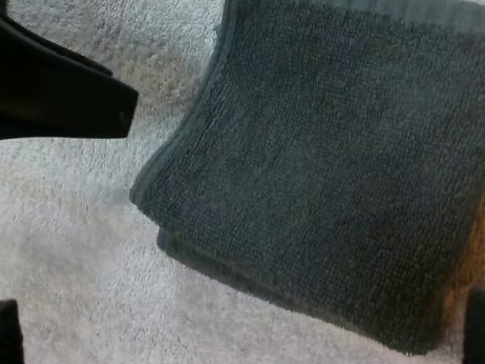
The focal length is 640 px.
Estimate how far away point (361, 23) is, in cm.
29.8
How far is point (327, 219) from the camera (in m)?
0.29
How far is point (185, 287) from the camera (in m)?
0.35
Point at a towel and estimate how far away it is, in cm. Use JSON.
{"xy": [317, 181], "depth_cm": 30.0}
